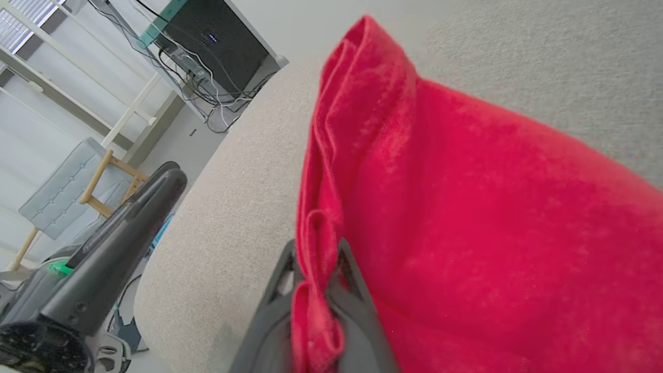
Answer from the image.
how far apart the surface at 549,34 and the surface at 158,198
In metres, please.
Answer:
0.28 m or so.
Between the surface at 121,56 and the surface at 81,298, which is at greater depth?
Answer:
Looks like the surface at 121,56.
Let me know the depth of the surface at 549,34. In metres, please.
Answer:
Close to 0.27 m.
How much more distant from the viewpoint is the surface at 104,32 than the surface at 158,198? In metres, please.
Answer:
It's 2.36 m deeper.
How far back from the lens is the surface at 80,31? In metres, please.
Answer:
2.44 m from the camera.
What's the spatial distance between the surface at 121,56 and the surface at 9,61? In metres, please.
Answer:
About 0.68 m.
